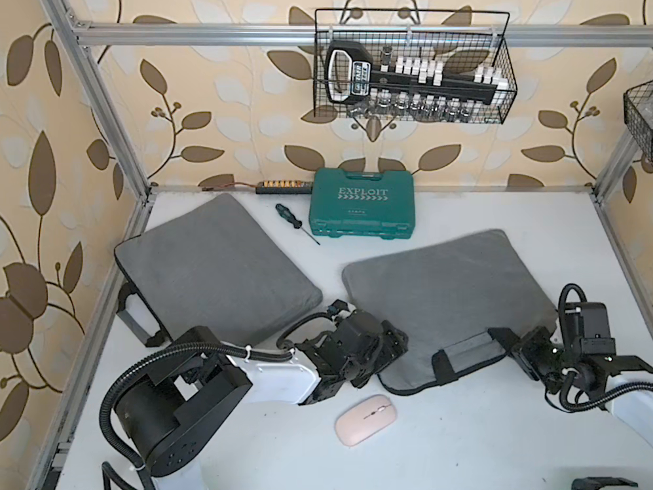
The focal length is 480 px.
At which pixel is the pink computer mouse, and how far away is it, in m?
(365, 416), 0.852 m
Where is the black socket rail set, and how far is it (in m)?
(348, 71), 0.860 m
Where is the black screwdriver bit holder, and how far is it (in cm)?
(264, 185), 122.3 cm
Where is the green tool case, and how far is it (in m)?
(346, 204), 1.152 m
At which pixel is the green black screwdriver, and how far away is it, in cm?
(281, 208), 117.5 cm
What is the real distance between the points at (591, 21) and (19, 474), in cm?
132.8
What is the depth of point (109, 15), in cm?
92.5
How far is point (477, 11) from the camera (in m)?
0.921
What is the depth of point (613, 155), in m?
1.181
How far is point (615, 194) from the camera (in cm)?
122.9
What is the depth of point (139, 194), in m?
1.260
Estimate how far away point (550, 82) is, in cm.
103.4
